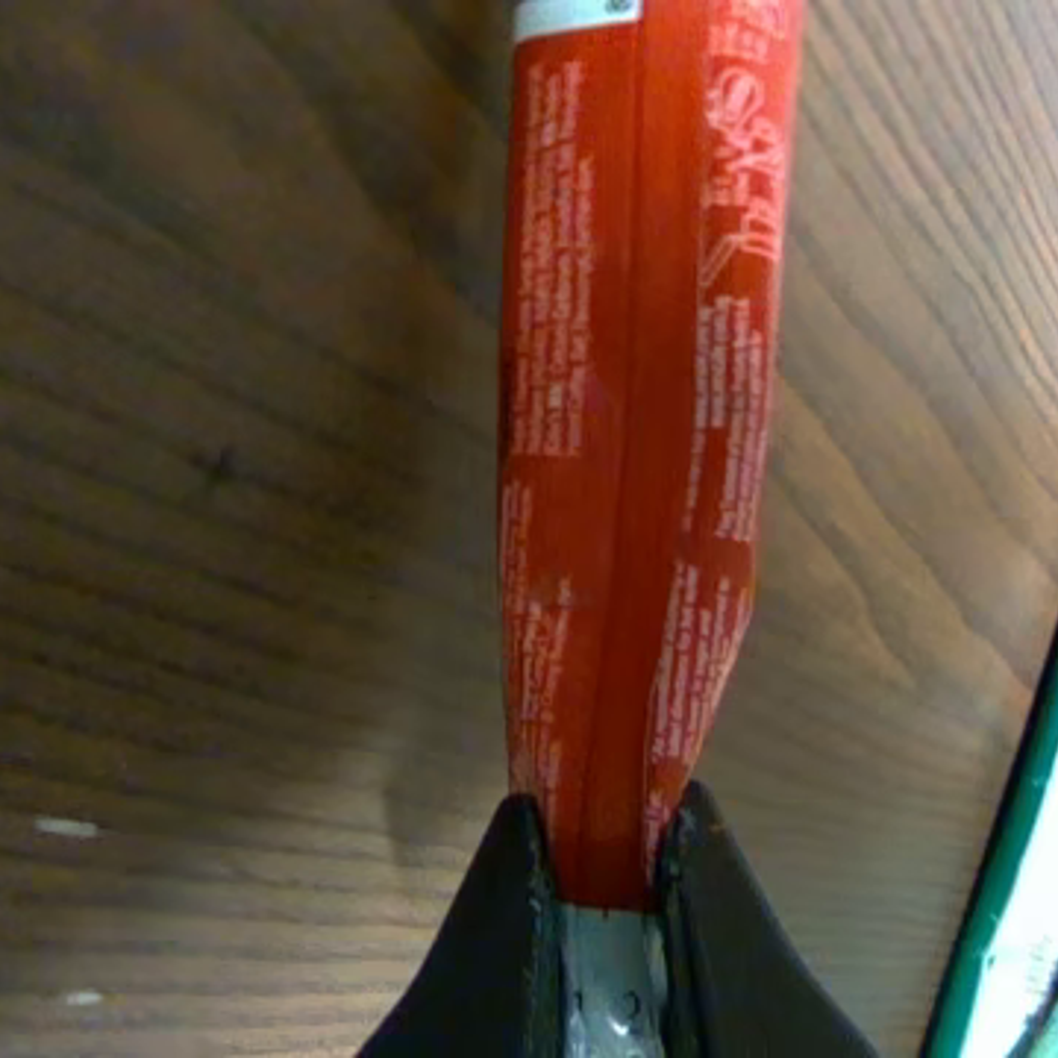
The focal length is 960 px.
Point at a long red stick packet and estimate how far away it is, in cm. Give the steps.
Pixel: (650, 77)
Edges: (499, 445), (764, 457)
Size in pixels = √((764 − 499)² + (457 − 445)²) = 265 px
True size ≈ 2.3 cm
Distance = focal length × true size ÷ size in pixels = 960 × 2.3 ÷ 265 = 8.3 cm
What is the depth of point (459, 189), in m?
0.107
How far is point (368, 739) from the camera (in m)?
0.110
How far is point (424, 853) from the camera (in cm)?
11.8
